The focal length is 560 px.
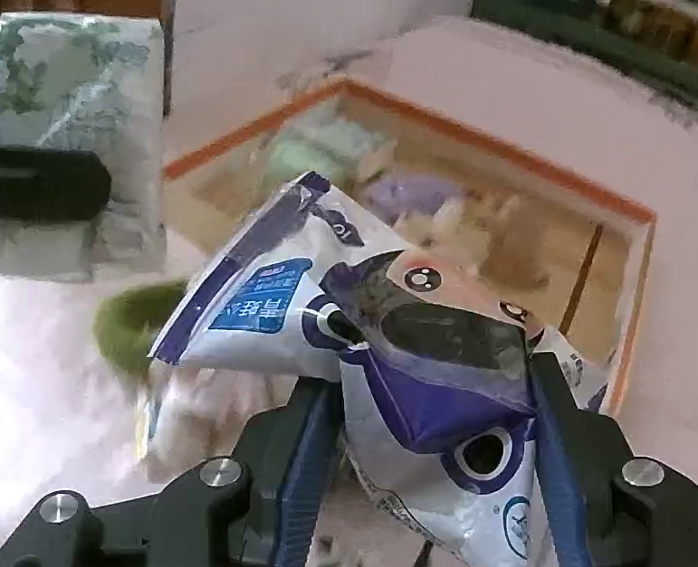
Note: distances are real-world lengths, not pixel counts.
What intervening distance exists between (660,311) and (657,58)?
3.105 ft

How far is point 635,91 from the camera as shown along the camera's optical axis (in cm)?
68.3

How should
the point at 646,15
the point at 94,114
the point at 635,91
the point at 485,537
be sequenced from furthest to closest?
the point at 646,15 > the point at 635,91 > the point at 94,114 > the point at 485,537

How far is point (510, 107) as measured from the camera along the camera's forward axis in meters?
0.586

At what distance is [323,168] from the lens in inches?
14.11

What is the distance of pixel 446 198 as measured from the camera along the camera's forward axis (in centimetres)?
34.2

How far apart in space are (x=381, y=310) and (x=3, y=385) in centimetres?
22.3

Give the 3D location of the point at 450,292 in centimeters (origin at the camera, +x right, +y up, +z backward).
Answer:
(2.3, -0.2, -12.7)

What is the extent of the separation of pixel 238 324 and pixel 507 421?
0.181 ft

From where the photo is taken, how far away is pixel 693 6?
3.203ft

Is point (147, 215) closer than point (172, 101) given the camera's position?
Yes

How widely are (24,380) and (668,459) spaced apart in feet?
1.116

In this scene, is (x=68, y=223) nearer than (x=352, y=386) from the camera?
No

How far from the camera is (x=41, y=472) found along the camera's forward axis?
21.1 cm

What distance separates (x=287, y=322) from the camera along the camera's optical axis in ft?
0.347

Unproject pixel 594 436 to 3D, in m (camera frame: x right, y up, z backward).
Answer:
(0.040, -0.027, -0.085)

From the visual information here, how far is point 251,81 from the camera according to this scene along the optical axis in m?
0.545

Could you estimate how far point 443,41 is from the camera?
2.352 feet

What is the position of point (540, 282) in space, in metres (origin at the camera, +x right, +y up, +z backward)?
(0.125, -0.001, -0.351)

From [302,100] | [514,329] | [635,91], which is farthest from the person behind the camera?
[635,91]

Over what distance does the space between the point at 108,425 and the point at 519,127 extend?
483mm

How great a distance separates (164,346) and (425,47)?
67.0 centimetres

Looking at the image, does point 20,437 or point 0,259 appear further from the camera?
point 20,437
